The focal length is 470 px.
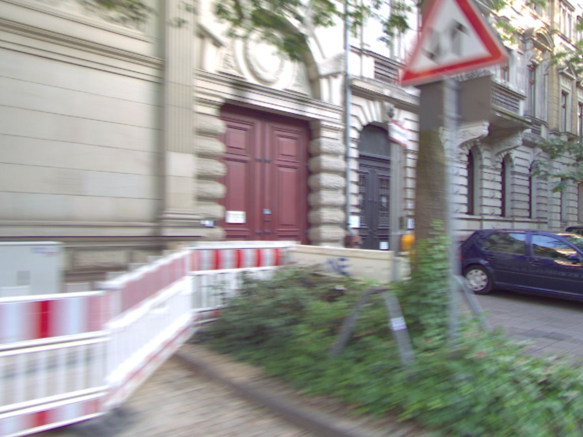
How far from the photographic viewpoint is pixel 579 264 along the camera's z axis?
9.12 meters

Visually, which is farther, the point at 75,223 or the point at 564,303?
the point at 564,303

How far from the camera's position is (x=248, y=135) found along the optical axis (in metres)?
10.2

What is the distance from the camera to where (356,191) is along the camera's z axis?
39.9 feet

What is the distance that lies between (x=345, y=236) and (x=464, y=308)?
384 centimetres

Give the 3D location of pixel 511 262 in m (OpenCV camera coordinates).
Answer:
(4.47, 0.87, 9.99)

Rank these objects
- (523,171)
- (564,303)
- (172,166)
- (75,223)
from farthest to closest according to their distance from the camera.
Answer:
1. (523,171)
2. (564,303)
3. (172,166)
4. (75,223)

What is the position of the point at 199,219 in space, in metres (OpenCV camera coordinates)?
(-1.68, 0.02, 8.51)

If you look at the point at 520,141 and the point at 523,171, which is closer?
the point at 520,141

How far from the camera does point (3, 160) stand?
21.7ft

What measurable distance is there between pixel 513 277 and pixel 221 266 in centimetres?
670

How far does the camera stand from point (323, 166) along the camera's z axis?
36.5 ft

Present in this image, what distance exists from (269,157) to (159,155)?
288 centimetres

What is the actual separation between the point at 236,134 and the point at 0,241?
507 cm

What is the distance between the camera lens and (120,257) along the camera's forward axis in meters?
7.65

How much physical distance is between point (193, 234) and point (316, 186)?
12.6ft

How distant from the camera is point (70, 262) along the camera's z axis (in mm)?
7256

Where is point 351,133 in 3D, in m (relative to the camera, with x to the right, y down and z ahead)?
(1.48, -2.04, 12.06)

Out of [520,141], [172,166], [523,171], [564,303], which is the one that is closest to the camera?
[172,166]

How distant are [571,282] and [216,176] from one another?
6930 mm

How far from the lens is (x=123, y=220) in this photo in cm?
773

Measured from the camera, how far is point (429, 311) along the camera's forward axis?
814cm

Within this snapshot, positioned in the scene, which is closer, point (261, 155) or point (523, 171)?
point (261, 155)
